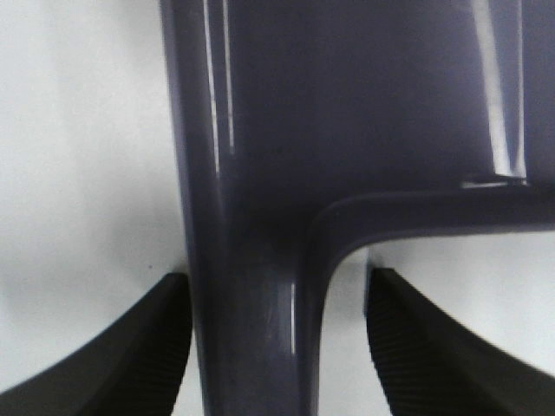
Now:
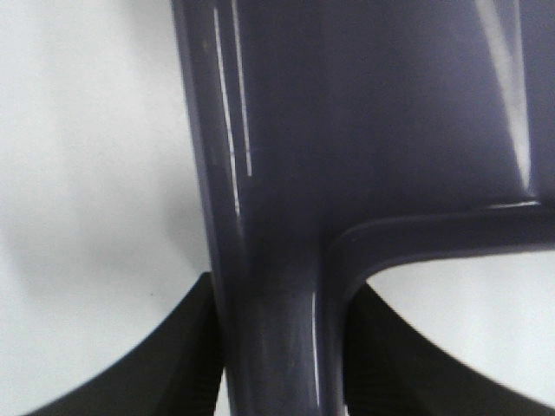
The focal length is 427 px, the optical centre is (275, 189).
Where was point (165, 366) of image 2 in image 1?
on the gripper
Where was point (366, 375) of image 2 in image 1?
on the gripper
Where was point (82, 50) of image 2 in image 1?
out of view
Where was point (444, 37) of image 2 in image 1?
out of view
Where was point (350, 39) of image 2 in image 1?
out of view
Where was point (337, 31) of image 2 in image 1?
out of view
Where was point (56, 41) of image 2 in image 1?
out of view
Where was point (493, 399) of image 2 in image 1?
on the gripper
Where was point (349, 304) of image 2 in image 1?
on the gripper
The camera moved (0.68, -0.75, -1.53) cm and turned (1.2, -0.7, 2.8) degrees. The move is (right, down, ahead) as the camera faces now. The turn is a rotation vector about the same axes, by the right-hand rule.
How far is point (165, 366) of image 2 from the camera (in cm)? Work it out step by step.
In image 1: it moves with the camera, so can't triangulate
Depth by eye ~ 7.4 cm
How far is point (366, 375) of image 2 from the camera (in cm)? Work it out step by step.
In image 1: it moves with the camera, so can't triangulate
Depth by eye ~ 8.6 cm
